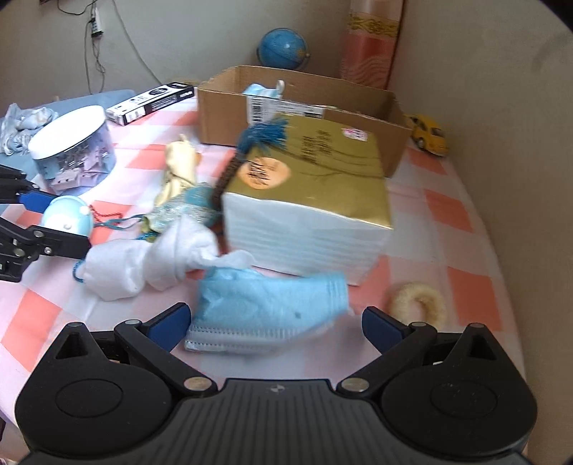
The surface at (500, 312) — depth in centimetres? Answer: 16.4 cm
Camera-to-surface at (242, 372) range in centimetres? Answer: 13.4 cm
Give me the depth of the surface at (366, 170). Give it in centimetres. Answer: 16.6 cm
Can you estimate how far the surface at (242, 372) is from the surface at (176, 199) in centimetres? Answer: 13.5 cm
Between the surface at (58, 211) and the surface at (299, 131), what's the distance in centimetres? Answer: 19.8 cm
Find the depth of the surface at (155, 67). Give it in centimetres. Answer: 108.4 cm
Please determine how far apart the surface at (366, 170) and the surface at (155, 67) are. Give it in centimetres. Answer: 146.5 cm
